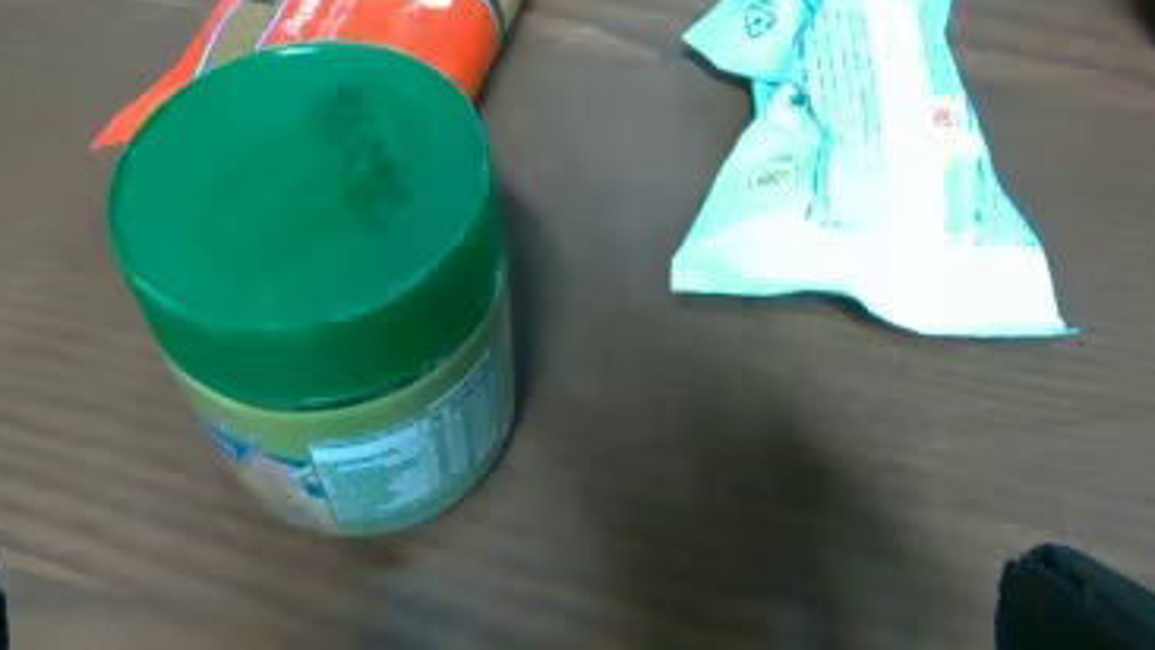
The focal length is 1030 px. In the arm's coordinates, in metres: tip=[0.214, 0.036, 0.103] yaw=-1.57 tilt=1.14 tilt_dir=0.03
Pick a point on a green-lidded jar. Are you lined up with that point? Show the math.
Green-lidded jar: pixel (304, 187)
Where the gripper would land if it went straight down: below the image
Offset right in the image ≈ -0.033 m
Offset up in the image ≈ 0.080 m
Image right, in the arm's axes = (cos(yaw), sin(yaw)) = (cos(-1.57), sin(-1.57)) = (0.001, -1.000)
Image up, in the arm's axes = (-sin(yaw), cos(yaw)) = (1.000, 0.001)
Move = offset right * image right + offset up * image up = -0.033 * (0.001, -1.000) + 0.080 * (1.000, 0.001) = (0.080, 0.033) m
Goal = tip + move = (0.214, 0.036) + (0.080, 0.033) = (0.294, 0.069) m
Distance to move = sqrt(0.080^2 + 0.033^2) = 0.087 m
Lined up (within 0.02 m)? 0.087 >= 0.02, so no
